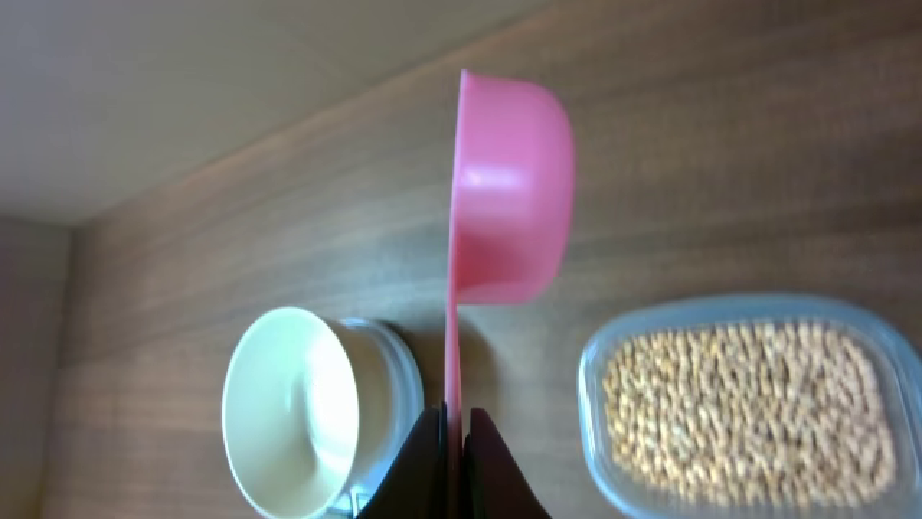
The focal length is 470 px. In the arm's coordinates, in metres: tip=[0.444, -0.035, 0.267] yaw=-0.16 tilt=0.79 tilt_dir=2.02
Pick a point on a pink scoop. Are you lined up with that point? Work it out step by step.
Pink scoop: pixel (513, 188)
Going straight down, the gripper lands at: (640, 379)
Error right in the image ≈ 0.008 m (as if seen from straight overhead; perspective puts the point's pixel left of the landing spot)
Error up in the image ≈ 0.055 m
Image right, in the arm's axes = (cos(yaw), sin(yaw)) = (cos(-0.16), sin(-0.16)) = (0.987, -0.159)
Image up, in the arm's axes = (-sin(yaw), cos(yaw)) = (0.159, 0.987)
Move = error right * image right + error up * image up = 0.008 * (0.987, -0.159) + 0.055 * (0.159, 0.987) = (0.017, 0.053) m
Goal = tip + move = (0.444, -0.035) + (0.017, 0.053) = (0.461, 0.018) m
Length of the move = sqrt(0.017^2 + 0.053^2) = 0.056 m
Lined up (within 0.02 m)? 0.056 >= 0.02, so no
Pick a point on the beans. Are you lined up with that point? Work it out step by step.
Beans: pixel (742, 411)
Going straight down, the gripper lands at: (640, 379)
Error right in the image ≈ 0.052 m
Error up in the image ≈ -0.016 m
Image right, in the arm's axes = (cos(yaw), sin(yaw)) = (cos(-0.16), sin(-0.16)) = (0.987, -0.159)
Image up, in the arm's axes = (-sin(yaw), cos(yaw)) = (0.159, 0.987)
Move = error right * image right + error up * image up = 0.052 * (0.987, -0.159) + (-0.016) * (0.159, 0.987) = (0.049, -0.024) m
Goal = tip + move = (0.444, -0.035) + (0.049, -0.024) = (0.493, -0.059) m
Length of the move = sqrt(0.049^2 + (-0.024)^2) = 0.055 m
Lined up (within 0.02 m)? 0.055 >= 0.02, so no
